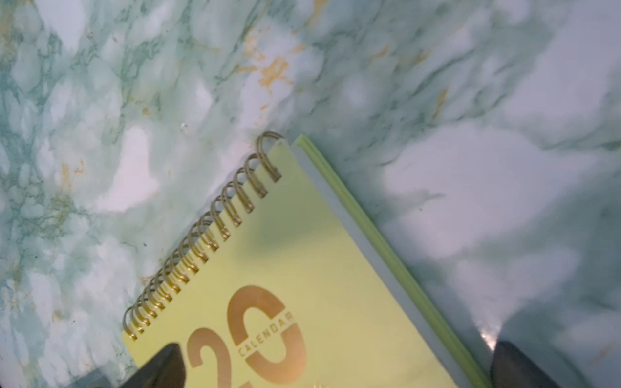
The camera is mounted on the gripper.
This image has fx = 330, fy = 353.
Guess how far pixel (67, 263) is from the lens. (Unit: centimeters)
21.6 centimeters
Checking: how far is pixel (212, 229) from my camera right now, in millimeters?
142 millimeters
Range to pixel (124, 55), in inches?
5.8 inches
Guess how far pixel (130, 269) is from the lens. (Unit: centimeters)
18.2 centimeters
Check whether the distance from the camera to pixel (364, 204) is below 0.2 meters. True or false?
True
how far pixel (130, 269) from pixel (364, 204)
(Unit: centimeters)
14.1 centimeters
